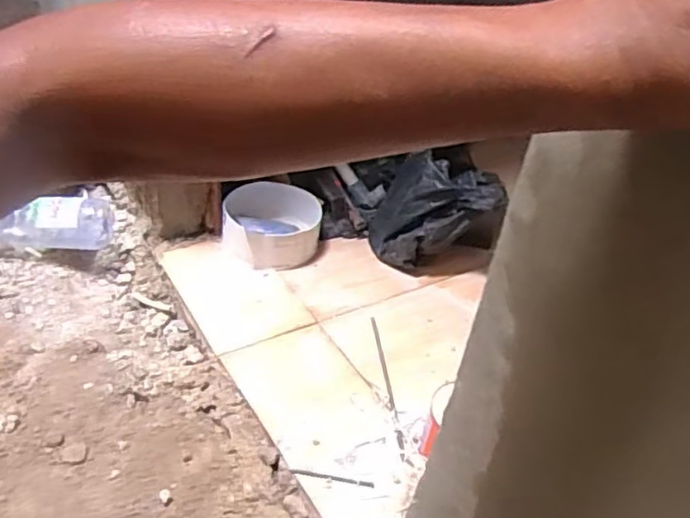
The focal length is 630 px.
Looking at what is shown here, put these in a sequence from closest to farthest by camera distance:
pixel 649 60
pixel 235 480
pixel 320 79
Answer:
pixel 649 60
pixel 320 79
pixel 235 480

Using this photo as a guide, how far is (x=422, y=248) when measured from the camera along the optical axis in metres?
1.109

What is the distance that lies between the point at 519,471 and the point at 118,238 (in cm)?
96.6

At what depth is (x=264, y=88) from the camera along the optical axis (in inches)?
9.46

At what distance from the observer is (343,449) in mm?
822

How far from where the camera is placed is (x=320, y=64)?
0.239 meters

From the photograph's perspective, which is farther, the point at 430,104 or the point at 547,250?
the point at 547,250

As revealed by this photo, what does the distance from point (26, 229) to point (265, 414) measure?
0.565 metres

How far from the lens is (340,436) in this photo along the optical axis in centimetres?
84.1

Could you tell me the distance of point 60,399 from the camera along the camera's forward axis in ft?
2.877

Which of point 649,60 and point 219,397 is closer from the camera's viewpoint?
point 649,60

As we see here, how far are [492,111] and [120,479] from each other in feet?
2.379

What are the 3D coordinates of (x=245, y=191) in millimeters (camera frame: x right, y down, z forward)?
(-191, -130, 1201)

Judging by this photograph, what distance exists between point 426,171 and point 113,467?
0.693 meters

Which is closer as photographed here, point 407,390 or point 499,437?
point 499,437

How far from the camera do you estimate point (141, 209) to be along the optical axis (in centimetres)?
120.1

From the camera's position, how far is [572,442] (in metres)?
0.347

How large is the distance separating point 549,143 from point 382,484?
1.900 feet

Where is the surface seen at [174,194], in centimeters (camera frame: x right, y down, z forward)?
(-31.4, -12.0, 114.2)

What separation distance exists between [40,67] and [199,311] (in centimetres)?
81.8

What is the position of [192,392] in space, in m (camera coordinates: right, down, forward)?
(-0.225, 0.196, 0.912)

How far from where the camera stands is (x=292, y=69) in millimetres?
239

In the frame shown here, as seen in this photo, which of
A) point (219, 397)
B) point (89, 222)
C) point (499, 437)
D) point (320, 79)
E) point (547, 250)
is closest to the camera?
point (320, 79)
